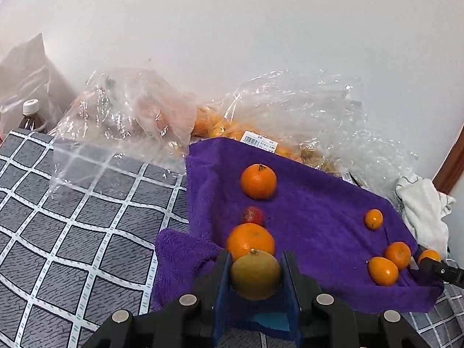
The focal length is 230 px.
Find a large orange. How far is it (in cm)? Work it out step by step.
Pixel: (247, 237)
Endpoints: (226, 244), (272, 236)
Apparent span = sqrt((272 - 226)**2 + (244 - 236)**2) = 47 px
Real span ~ 3.8 cm
Distance from the camera = focal length * real span / apparent span = 230 * 3.8 / 47 = 18.6 cm
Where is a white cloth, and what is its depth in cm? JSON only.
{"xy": [426, 205], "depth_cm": 36.9}
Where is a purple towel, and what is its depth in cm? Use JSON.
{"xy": [314, 214], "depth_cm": 29.3}
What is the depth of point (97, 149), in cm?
20.0
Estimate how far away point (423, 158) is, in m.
0.536
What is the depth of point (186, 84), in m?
0.371
